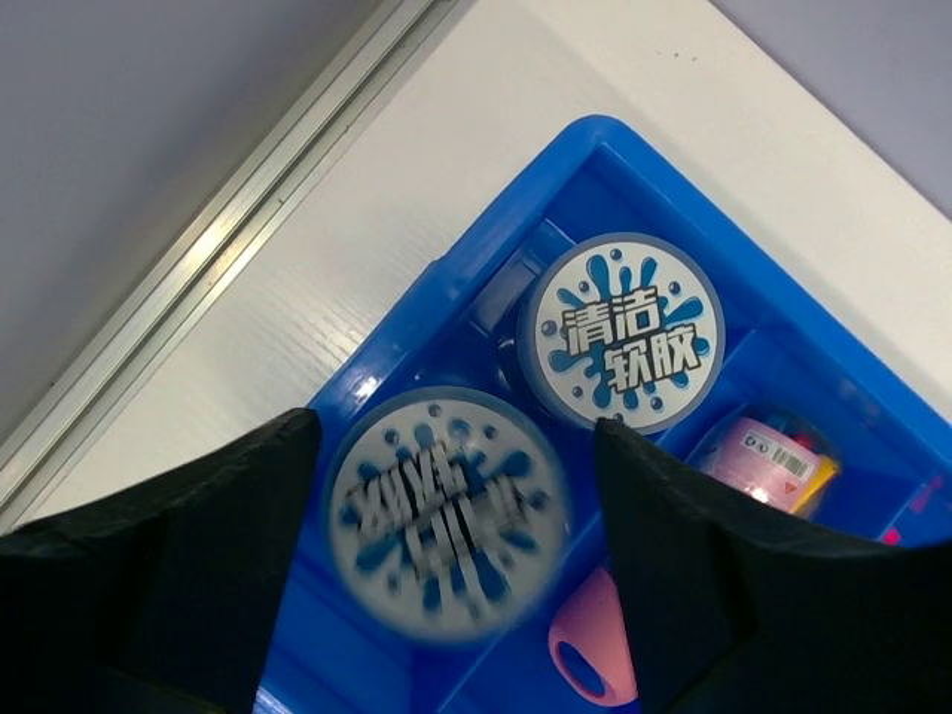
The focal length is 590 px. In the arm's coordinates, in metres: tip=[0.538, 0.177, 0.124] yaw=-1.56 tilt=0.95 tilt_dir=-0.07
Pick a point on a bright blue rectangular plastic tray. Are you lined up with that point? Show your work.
Bright blue rectangular plastic tray: pixel (600, 182)
Spot straight below the gripper: (447, 424)
Offset right in the picture ≈ 0.049 m
Offset up in the picture ≈ 0.077 m
Picture right, in the arm's axes = (cos(yaw), sin(yaw)) = (cos(-1.56), sin(-1.56)) = (0.011, -1.000)
Picture up, in the arm's axes = (-sin(yaw), cos(yaw)) = (1.000, 0.011)
Move = offset right · picture right + offset up · picture up = 0.049 · (0.011, -1.000) + 0.077 · (1.000, 0.011) = (0.078, -0.048) m
Target = tip + move = (0.538, 0.177) + (0.078, -0.048) = (0.616, 0.129) m
Length of the move = √(0.078² + (-0.048)²) = 0.092 m
Lined up (within 0.02 m)? 0.092 ≥ 0.02, so no
